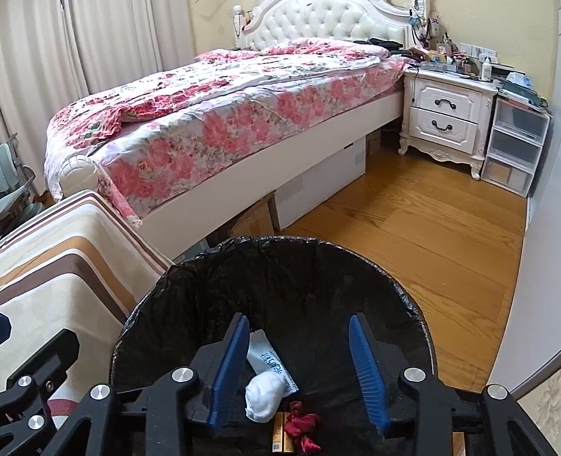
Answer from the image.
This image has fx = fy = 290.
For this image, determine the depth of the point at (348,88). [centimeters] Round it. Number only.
104

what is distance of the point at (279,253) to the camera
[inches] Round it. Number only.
12

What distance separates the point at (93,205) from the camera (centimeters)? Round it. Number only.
31

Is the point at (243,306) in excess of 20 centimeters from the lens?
yes

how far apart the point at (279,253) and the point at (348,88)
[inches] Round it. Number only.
39

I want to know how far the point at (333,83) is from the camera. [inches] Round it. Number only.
38

